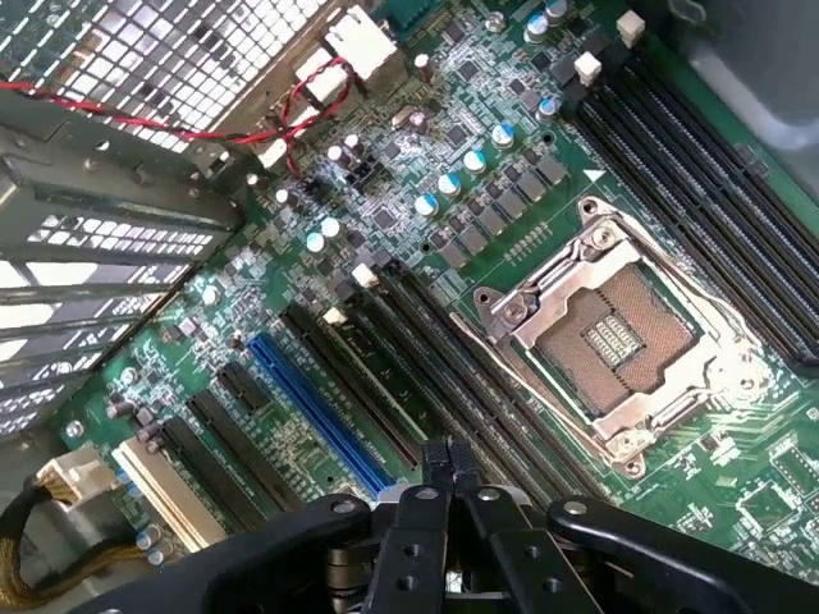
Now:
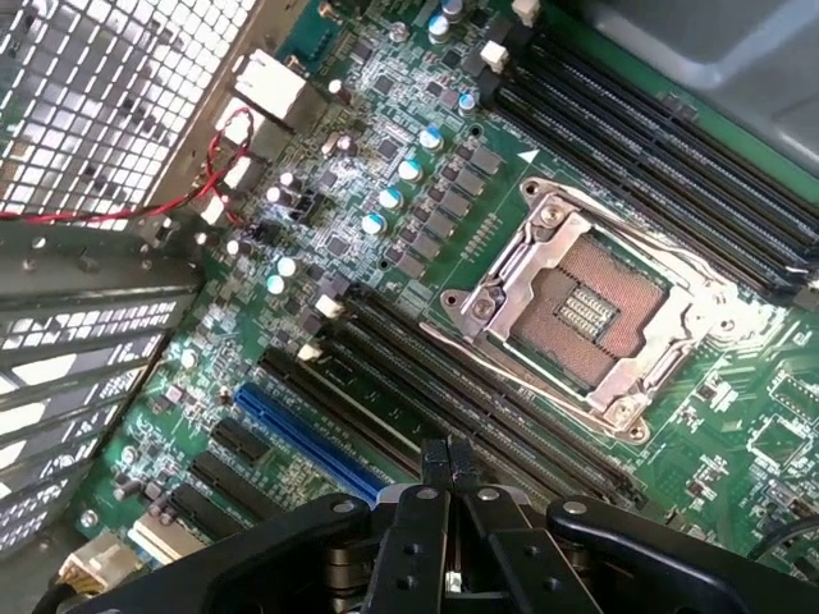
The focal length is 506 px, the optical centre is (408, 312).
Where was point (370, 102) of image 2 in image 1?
[450, 85]
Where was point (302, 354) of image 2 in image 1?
[328, 317]
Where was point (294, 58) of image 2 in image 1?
[386, 23]
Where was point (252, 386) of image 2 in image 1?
[267, 337]
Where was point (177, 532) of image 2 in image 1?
[160, 463]
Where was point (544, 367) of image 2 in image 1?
[559, 384]
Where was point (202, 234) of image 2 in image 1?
[254, 176]
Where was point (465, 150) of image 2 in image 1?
[532, 154]
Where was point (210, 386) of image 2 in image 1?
[225, 327]
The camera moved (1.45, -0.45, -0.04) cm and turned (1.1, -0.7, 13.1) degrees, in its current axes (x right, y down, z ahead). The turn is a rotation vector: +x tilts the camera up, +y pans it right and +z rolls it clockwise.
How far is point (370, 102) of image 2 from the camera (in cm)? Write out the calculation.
In image 1: (450, 85)
Lens distortion: small
Without the rotation = (450, 85) rotated by (-1.1, 0.7, -13.1) degrees = (405, 92)
Parallax in x = 405 - 370 = 35 px
Pixels from centre = 405 - 408 = -3 px
Depth = (focal length * move right - pixels from centre * move ahead) / parallax = (506 * 1.45 - (-3) * (-0.04)) / 35 = (733.7 - 0.12) / 35 = 733.58 / 35 = 21.0 cm
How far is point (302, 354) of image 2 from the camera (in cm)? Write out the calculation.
In image 1: (328, 317)
Lens distortion: small
Without the rotation = (328, 317) rotated by (-1.1, 0.7, -13.1) degrees = (339, 344)
Parallax in x = 339 - 302 = 37 px
Pixels from centre = 339 - 408 = -69 px
Depth = (focal length * move right - pixels from centre * move ahead) / parallax = (506 * 1.45 - (-69) * (-0.04)) / 37 = (733.7 - 2.76) / 37 = 730.94 / 37 = 19.8 cm
